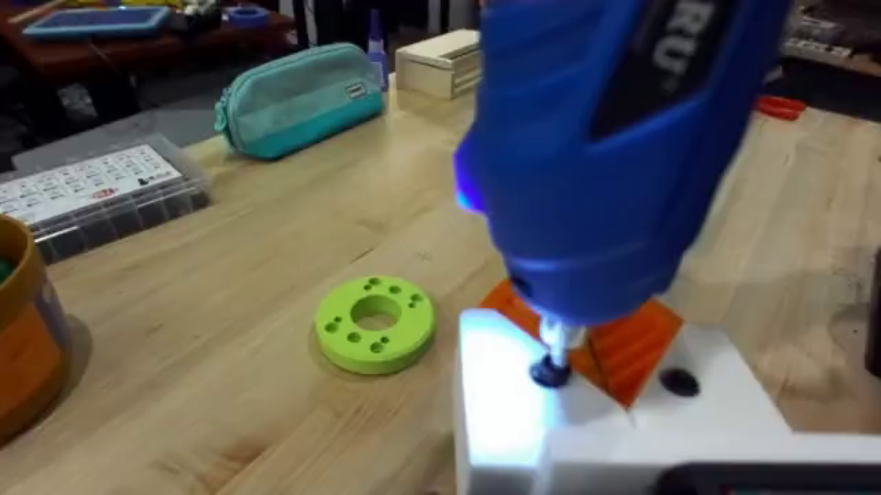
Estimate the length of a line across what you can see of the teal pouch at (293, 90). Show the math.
True size ≈ 10.4 cm
Endpoints: (280, 58), (315, 141)
Size in the image = √((315 - 280)² + (141 - 58)²) = 90 px
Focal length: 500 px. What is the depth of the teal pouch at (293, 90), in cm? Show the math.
Depth = focal length × true size / size in the image = 500 × 10.4 / 90 = 57.8 cm
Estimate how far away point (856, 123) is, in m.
0.755
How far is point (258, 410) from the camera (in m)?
0.331
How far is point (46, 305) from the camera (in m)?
0.307
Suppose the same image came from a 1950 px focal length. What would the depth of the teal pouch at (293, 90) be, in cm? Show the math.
Depth = focal length × true size / size in the image = 1950 × 10.4 / 90 = 225.3 cm
